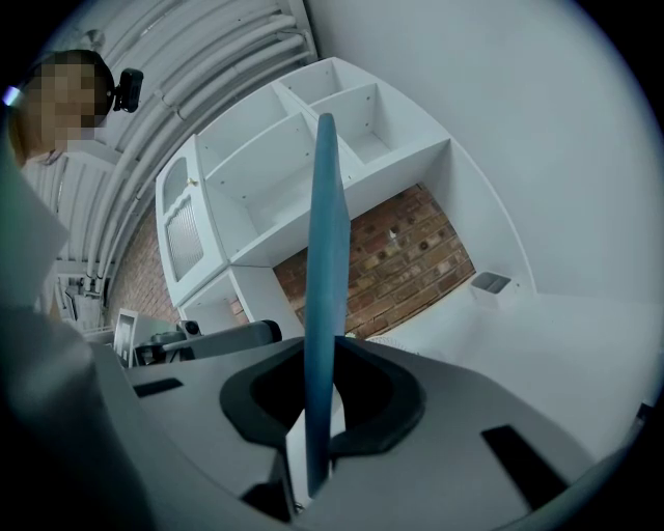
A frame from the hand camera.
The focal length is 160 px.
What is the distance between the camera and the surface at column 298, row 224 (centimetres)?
I'd say 38.2 centimetres.
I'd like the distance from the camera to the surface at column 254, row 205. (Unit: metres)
The depth is 0.639 metres.
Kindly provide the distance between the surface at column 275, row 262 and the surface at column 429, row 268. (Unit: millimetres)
Around 608 millimetres, point to point.
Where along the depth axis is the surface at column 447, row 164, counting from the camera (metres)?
Depth: 0.367 metres.
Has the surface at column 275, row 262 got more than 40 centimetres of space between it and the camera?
yes
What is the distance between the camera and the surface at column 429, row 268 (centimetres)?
Depth: 57.9 centimetres.
